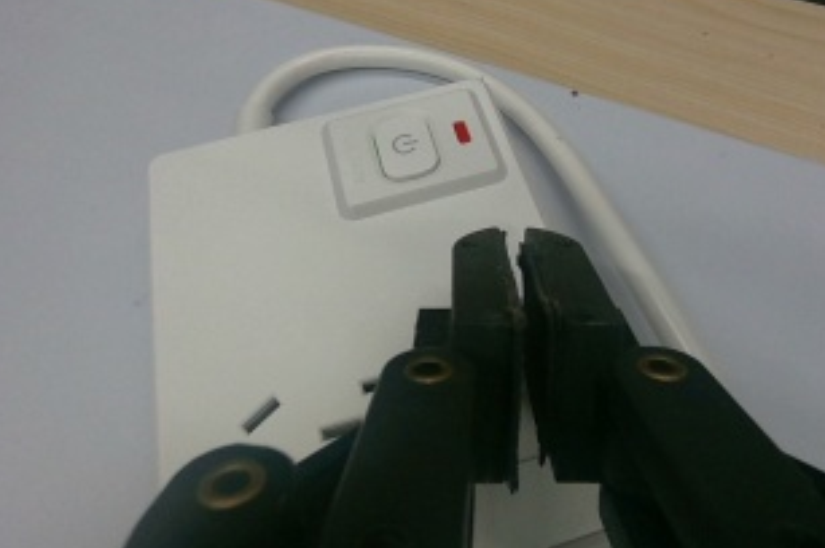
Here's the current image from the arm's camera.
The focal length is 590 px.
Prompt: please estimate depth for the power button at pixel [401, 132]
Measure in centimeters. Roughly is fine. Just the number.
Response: 14

